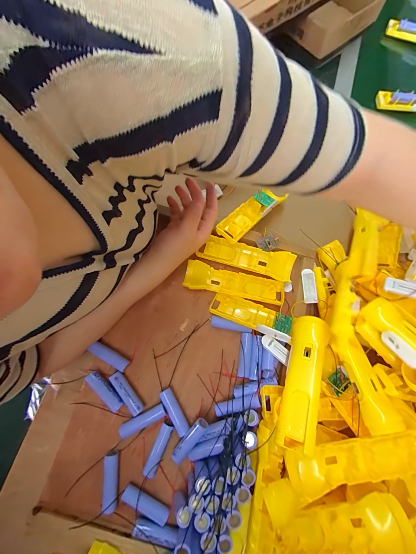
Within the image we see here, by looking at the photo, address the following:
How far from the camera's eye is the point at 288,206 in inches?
21.35

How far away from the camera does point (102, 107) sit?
14.4cm

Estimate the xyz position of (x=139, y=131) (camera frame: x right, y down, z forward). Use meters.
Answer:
(-0.043, -0.093, 0.156)

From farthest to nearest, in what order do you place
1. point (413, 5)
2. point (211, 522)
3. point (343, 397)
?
point (413, 5) → point (343, 397) → point (211, 522)

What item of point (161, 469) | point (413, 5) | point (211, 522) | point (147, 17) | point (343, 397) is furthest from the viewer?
point (413, 5)

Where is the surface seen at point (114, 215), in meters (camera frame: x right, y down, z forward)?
(-0.091, -0.060, 0.240)

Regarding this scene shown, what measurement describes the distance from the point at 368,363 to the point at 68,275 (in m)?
0.38

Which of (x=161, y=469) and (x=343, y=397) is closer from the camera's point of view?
(x=343, y=397)

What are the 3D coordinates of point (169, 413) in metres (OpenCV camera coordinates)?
(-0.054, 0.193, 0.336)

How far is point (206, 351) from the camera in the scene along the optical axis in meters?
0.38

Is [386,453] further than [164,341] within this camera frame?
No

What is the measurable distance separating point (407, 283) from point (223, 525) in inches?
14.66

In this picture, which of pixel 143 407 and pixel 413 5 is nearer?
pixel 143 407

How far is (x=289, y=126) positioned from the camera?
0.20 m

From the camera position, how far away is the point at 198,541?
0.864 feet

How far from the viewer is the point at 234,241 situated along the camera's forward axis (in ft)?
1.30

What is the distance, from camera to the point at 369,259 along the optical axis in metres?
0.35

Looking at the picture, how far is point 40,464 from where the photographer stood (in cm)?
33.8

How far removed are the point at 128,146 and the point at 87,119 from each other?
0.085 feet

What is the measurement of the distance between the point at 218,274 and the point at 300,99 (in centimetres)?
25.7

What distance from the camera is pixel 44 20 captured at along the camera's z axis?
122 mm

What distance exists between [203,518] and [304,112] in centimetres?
41.9

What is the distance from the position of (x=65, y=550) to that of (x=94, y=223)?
422 mm
